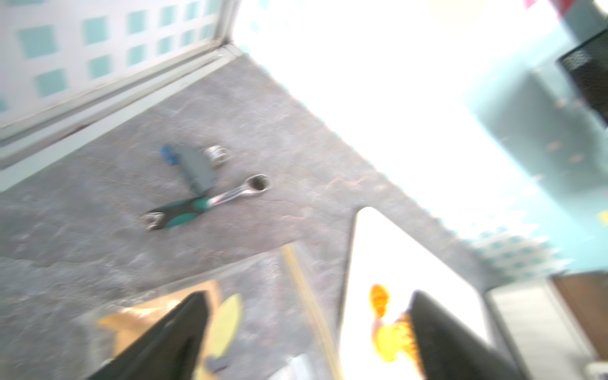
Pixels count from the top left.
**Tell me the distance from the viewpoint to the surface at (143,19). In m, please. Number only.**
0.302

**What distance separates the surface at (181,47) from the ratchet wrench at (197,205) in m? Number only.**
0.338

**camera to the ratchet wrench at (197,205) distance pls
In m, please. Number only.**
0.239

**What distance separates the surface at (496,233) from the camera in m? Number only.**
0.648

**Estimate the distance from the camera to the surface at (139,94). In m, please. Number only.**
0.300

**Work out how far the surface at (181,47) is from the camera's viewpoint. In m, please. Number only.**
0.408

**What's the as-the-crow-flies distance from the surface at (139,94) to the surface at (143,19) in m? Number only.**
0.100

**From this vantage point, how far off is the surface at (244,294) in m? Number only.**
0.238

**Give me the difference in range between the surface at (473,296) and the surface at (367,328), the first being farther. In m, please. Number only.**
0.194

